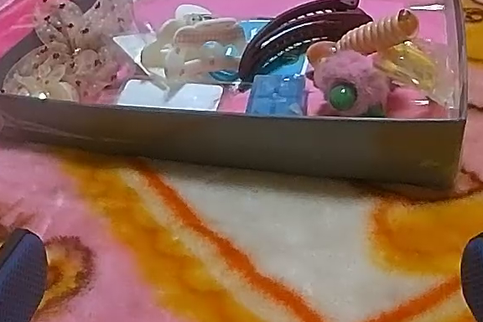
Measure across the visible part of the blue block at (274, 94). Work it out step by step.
Real size: about 3.0 cm
Edges: (249, 93), (305, 96)
Size in the image = sqrt((305 - 249)^2 + (96 - 93)^2) = 56 px
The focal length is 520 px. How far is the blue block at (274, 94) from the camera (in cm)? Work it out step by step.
Depth = focal length * real size / size in the image = 520 * 3.0 / 56 = 27.9 cm
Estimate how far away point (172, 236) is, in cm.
23.4
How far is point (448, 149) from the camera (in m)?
0.226
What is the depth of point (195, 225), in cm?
24.0
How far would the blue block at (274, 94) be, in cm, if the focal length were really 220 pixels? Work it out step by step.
Depth = focal length * real size / size in the image = 220 * 3.0 / 56 = 11.8 cm
